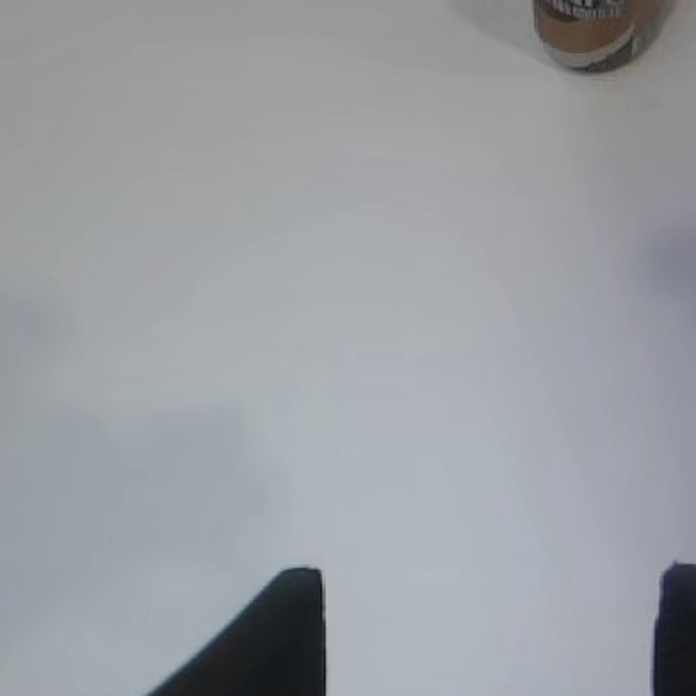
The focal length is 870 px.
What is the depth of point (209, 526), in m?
0.397
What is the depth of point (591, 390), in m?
0.387
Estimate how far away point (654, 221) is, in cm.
39.6
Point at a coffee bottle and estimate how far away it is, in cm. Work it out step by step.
Position in the image: (588, 34)
Opposite edges: (540, 36), (652, 36)
Span in pixels = 652 - 540 = 112 px
Physical span ≈ 5.0 cm
Distance from the camera = focal length × physical span / span in pixels = 870 × 5.0 / 112 = 38.8 cm
